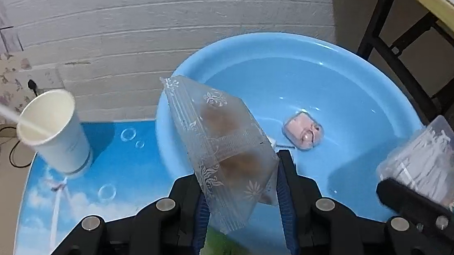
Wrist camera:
From the picture-printed table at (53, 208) to the pink case at (302, 132) it is 303 mm.
To fit around the pink case, the fingers should spread 46 mm.
